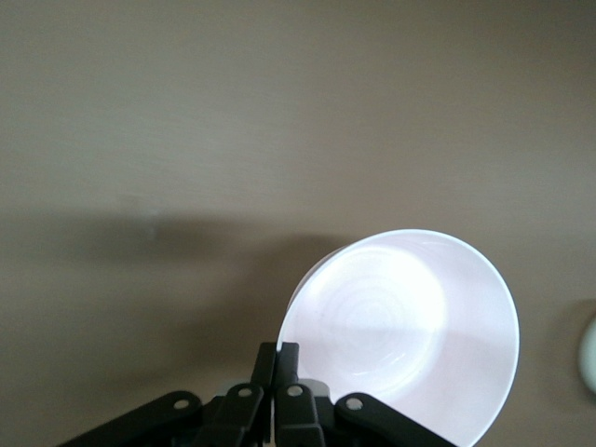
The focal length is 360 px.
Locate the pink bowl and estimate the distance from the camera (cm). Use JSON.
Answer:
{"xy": [410, 335], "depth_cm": 20.8}

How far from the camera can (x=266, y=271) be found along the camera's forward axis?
0.849 feet

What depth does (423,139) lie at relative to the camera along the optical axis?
0.28 meters

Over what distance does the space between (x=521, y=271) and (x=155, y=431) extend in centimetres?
33.1

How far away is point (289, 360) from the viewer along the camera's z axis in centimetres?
14.3

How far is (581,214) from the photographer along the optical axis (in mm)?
338

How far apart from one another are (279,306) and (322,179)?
9.8 centimetres

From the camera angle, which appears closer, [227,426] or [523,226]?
[227,426]

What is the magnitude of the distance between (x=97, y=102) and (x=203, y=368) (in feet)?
0.61

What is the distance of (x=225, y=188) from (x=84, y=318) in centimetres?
12.2

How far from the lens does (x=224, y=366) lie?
0.26 metres

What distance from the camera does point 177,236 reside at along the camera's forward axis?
23.9 centimetres

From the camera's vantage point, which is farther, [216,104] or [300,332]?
[216,104]

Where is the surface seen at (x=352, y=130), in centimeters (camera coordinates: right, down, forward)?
(3.8, -7.1, 26.5)

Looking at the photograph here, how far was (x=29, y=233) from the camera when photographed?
0.704 feet

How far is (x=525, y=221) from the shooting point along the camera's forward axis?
0.32m

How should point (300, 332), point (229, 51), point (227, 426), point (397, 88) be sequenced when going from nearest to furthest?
1. point (227, 426)
2. point (300, 332)
3. point (229, 51)
4. point (397, 88)

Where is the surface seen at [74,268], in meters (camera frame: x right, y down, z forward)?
(-0.142, 0.026, 0.223)
